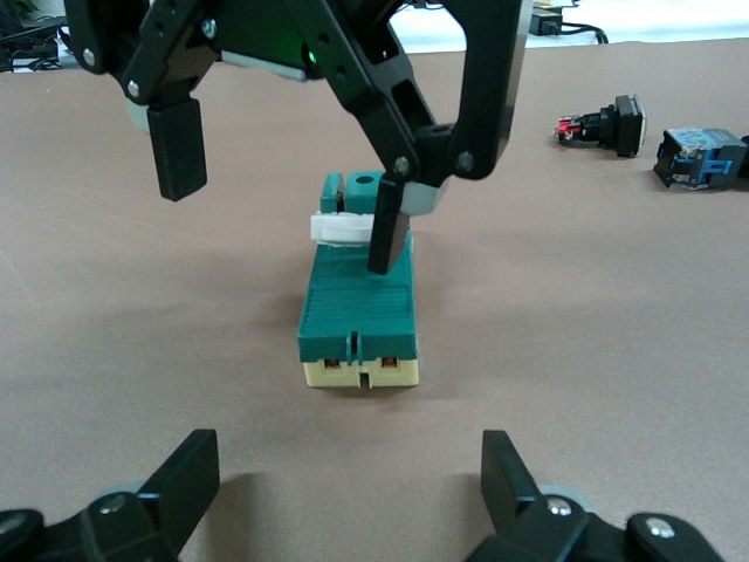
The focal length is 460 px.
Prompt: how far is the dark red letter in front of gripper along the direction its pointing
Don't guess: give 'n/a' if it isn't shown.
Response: n/a

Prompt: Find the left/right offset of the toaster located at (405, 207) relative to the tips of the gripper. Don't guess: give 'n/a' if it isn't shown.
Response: n/a

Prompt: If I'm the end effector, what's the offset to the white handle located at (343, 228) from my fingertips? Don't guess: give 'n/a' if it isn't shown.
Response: Left by 4 mm, up by 83 mm, forward by 24 mm.

